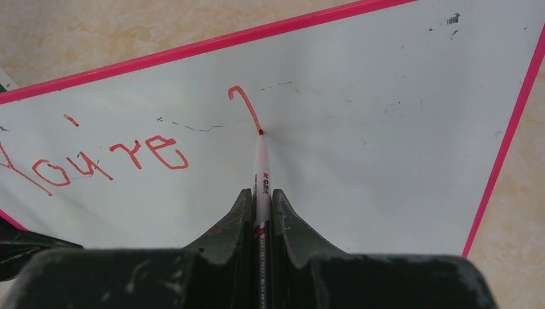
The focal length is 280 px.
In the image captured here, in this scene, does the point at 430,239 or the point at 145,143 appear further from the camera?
the point at 430,239

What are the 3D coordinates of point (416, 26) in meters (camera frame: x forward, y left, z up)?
(0.148, -0.077, 0.070)

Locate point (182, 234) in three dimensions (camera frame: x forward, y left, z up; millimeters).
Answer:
(265, 87, -75)

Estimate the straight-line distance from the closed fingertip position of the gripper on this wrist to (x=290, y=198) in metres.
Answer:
0.09

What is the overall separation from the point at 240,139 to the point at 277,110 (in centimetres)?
3.4

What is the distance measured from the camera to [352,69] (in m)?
0.16

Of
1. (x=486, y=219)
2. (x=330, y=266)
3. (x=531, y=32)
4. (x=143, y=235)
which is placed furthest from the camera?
(x=486, y=219)

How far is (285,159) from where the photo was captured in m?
0.21

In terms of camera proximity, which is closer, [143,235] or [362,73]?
[362,73]

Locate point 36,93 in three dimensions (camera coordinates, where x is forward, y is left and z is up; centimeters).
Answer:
(17.5, 15.1, 4.0)

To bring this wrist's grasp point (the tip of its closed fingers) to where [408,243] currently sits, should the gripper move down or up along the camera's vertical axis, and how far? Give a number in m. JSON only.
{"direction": "down", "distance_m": 0.064}

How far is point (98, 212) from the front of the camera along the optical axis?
0.795ft

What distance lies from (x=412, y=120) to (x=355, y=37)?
0.07 metres

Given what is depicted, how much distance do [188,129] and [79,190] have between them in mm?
118

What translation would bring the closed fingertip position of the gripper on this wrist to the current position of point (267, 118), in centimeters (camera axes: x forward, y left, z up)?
(3.7, 0.0, 4.6)

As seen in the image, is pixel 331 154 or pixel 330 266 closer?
pixel 330 266

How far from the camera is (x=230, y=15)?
0.43 meters

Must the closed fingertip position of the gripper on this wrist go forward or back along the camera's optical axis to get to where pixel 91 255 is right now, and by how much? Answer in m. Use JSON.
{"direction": "back", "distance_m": 0.116}

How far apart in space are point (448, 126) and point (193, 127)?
174mm

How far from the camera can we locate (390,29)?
15.0cm

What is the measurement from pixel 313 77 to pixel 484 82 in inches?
4.09

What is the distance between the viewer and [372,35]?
152 millimetres

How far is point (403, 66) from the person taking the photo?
6.40 inches

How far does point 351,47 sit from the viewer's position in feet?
0.51

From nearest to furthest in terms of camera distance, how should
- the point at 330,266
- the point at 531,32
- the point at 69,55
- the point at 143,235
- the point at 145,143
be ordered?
the point at 330,266 < the point at 531,32 < the point at 145,143 < the point at 143,235 < the point at 69,55

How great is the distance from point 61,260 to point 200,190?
20.0 centimetres

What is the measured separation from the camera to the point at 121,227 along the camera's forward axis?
0.839 feet
